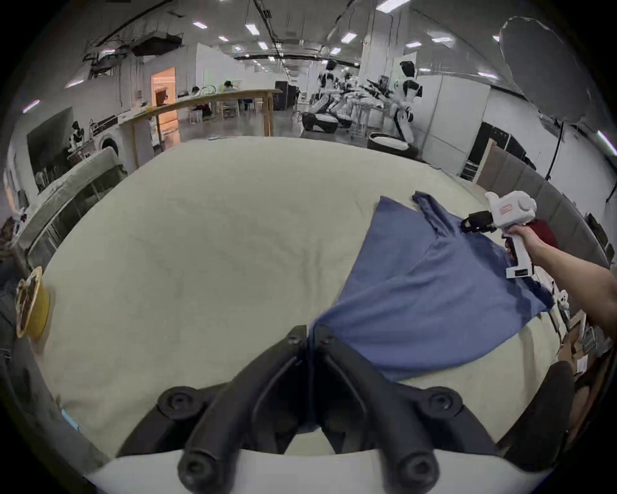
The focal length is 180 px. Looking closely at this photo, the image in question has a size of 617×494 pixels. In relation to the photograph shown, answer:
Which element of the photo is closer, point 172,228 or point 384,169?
point 172,228

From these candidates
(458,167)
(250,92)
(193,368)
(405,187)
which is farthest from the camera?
(458,167)

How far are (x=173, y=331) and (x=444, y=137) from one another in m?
3.521

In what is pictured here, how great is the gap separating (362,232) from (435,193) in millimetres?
450

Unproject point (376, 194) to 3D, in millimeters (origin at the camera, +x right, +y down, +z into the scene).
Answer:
(175, -139, 443)

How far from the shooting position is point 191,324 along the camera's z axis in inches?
6.92

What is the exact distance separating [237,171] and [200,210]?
20.2 centimetres

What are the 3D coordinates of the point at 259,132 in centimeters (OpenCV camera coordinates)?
(-96.9, -226.6, 303.8)

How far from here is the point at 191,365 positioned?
0.469ft

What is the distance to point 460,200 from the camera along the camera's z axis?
0.555 metres

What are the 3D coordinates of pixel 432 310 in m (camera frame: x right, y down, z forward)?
(0.151, 0.076, 0.182)

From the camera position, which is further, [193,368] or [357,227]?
[357,227]

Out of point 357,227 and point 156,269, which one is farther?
point 357,227

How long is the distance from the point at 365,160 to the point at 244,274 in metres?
0.658

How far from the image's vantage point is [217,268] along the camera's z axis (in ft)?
0.779

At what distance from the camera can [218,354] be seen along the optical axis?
0.522ft

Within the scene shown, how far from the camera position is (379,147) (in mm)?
2043

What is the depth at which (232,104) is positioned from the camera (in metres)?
4.100

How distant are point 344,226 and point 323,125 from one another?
11.301 ft

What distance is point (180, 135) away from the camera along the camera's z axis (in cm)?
321.9

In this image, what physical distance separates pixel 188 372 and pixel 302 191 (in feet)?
1.298

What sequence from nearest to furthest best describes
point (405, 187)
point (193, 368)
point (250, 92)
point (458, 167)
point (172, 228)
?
point (193, 368), point (172, 228), point (405, 187), point (250, 92), point (458, 167)

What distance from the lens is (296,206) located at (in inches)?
14.17
